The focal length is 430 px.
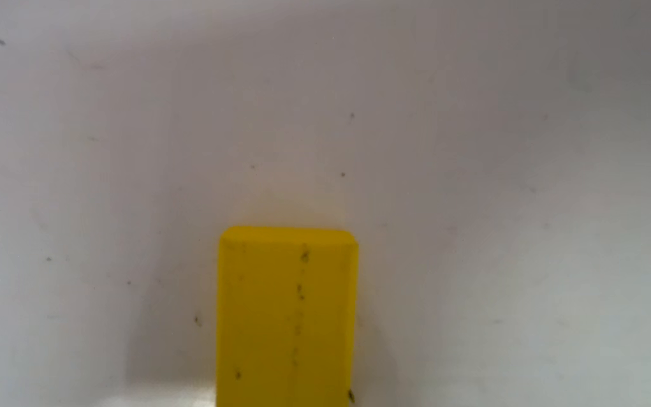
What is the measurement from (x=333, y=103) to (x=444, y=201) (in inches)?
1.27

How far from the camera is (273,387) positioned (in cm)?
9.1

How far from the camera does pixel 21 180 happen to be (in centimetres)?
9.0

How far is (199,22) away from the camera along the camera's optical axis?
0.092m

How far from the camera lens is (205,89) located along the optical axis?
0.093 meters

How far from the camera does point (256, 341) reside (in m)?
0.089

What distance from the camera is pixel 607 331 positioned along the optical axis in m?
0.111

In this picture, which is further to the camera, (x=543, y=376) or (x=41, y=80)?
(x=543, y=376)

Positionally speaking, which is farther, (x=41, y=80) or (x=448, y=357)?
(x=448, y=357)

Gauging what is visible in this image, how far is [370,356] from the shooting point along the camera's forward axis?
0.349 ft

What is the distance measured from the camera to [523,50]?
0.331ft

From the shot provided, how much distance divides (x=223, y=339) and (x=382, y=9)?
2.88 inches

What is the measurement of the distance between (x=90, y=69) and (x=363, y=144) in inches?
2.47

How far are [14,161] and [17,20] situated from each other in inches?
1.15

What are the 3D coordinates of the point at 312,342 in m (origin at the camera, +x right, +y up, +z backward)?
(-0.003, -0.028, -0.091)

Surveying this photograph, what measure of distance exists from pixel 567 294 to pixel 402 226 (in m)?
0.041

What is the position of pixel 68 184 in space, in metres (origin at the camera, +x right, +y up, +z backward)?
(-0.060, 0.004, -0.091)

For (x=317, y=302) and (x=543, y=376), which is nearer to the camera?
(x=317, y=302)

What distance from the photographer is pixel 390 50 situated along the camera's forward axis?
0.319ft

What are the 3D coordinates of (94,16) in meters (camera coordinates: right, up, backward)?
(-0.051, 0.038, -0.088)
